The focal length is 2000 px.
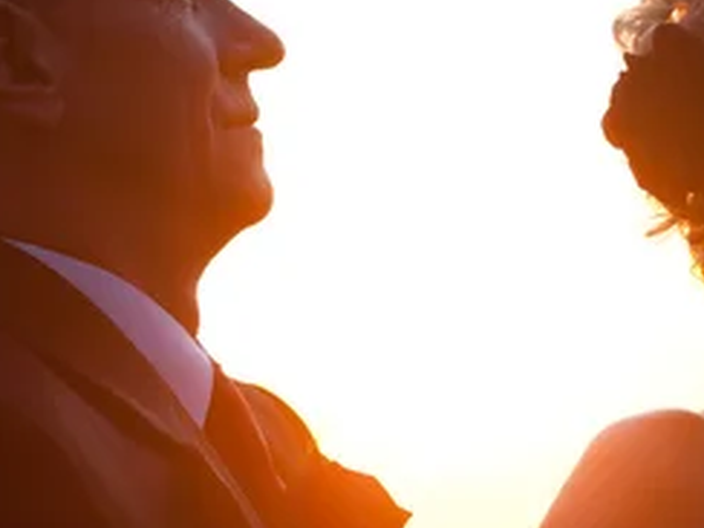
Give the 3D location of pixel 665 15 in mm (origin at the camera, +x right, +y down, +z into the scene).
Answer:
(659, -522, 4188)

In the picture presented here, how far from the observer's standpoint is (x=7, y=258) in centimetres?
285

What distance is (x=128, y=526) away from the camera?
2637 mm

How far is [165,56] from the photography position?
9.63ft

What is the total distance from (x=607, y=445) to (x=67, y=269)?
142cm

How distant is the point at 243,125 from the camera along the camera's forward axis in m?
3.03

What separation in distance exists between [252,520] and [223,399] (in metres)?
0.26

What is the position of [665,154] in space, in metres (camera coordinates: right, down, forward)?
(0.64, -0.22, 4.04)

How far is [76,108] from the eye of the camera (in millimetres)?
2886

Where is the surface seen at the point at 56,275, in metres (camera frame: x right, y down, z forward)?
(-0.42, 0.02, 2.86)

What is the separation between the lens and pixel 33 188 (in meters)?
2.91

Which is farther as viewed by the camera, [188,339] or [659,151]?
[659,151]

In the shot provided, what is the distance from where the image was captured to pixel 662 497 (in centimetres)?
378

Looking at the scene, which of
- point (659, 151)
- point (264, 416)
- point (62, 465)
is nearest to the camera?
point (62, 465)

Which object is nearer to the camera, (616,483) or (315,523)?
(315,523)

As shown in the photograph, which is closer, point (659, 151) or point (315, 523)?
point (315, 523)

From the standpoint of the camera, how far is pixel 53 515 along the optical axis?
255 centimetres

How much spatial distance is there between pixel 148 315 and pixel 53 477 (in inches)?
16.0

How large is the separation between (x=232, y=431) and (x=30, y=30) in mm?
670

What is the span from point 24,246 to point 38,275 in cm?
6

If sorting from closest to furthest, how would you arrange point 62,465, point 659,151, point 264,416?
1. point 62,465
2. point 264,416
3. point 659,151

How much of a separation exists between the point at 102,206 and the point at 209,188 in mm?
158

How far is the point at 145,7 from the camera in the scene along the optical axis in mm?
2943
